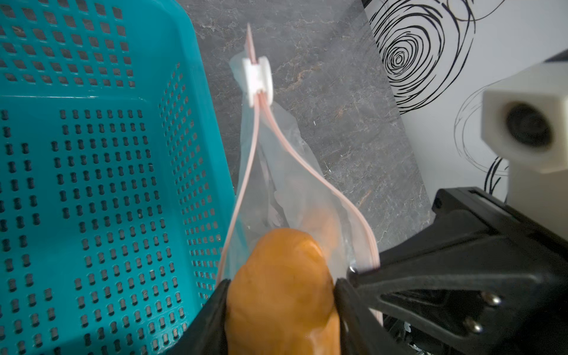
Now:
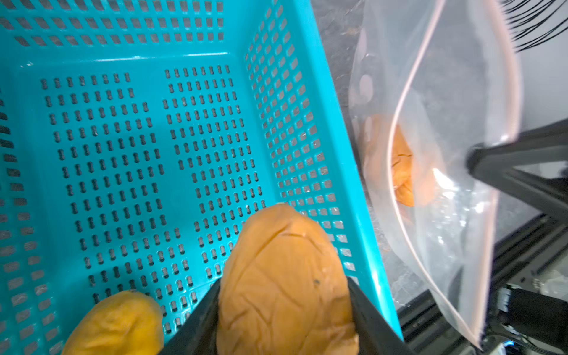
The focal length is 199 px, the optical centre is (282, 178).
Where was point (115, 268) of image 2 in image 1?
out of view
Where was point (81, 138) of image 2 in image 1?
out of view
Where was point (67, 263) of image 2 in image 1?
out of view
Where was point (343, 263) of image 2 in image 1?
hidden
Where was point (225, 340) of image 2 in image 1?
moved
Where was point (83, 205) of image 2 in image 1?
out of view
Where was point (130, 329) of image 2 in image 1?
out of view
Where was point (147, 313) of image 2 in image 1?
out of view
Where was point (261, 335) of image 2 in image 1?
out of view
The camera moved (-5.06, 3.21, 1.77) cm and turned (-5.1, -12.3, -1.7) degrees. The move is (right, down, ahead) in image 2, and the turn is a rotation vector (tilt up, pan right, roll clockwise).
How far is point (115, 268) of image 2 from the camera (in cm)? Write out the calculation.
Same point in image 1: out of view, so can't triangulate
Depth by eye ≈ 18.0 cm
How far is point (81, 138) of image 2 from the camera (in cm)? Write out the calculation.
Same point in image 1: out of view, so can't triangulate
Depth by eye ≈ 18.1 cm
